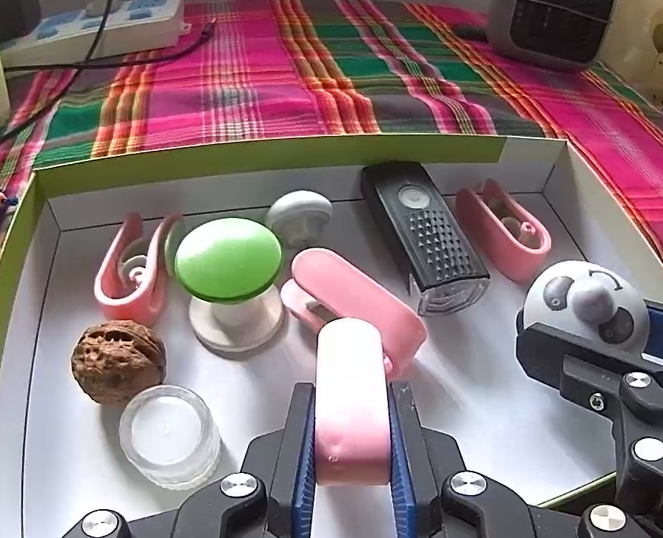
What's the distance from my viewpoint to the pink clip case near (357, 307)? Use mm. A rough figure will do. Digits only.
Answer: 136
What's the distance to the box near (275, 147) from the camera position? Use mm. A rough figure will do. Digits only.
Answer: 173
Is the point at (618, 532) more in the foreground than the point at (314, 475)? True or false?
Answer: True.
i need the depth for the point at (220, 354)
Use mm. A rough figure will do. Digits only.
Answer: 148
